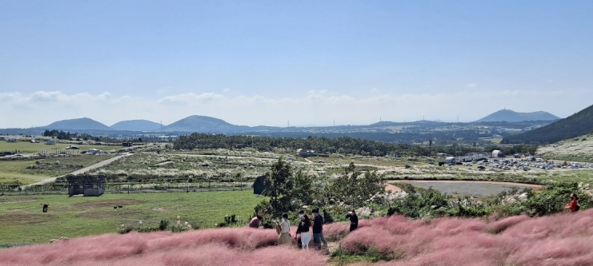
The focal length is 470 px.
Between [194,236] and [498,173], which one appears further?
[498,173]

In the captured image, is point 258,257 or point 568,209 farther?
point 568,209

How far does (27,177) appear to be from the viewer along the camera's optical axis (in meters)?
82.9

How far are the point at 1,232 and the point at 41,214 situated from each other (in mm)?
9671

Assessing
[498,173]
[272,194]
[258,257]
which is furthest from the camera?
[498,173]

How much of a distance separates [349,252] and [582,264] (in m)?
6.84

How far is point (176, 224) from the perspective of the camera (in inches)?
1212

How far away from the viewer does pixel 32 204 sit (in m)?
50.1

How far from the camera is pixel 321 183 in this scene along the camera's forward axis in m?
57.9

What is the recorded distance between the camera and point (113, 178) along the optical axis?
261 ft

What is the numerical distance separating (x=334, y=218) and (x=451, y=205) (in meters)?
6.44

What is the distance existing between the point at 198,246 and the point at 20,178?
79.3m

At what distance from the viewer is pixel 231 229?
17.4m

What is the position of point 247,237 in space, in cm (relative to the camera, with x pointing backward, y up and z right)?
(-1585, -354, -163)

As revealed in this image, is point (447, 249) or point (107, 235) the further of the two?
point (107, 235)

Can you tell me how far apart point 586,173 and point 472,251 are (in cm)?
7214

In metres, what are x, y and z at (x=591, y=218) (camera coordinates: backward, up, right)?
(-15.08, -2.88, 9.95)

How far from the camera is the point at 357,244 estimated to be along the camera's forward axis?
14793 millimetres

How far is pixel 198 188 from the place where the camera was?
211 ft

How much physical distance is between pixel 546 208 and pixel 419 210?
5.37 metres

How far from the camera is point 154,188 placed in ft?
212

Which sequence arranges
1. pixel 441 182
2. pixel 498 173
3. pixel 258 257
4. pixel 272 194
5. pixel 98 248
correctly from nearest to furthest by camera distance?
pixel 258 257, pixel 98 248, pixel 272 194, pixel 441 182, pixel 498 173

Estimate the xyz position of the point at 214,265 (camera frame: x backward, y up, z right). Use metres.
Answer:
(-10.22, -2.88, -1.77)
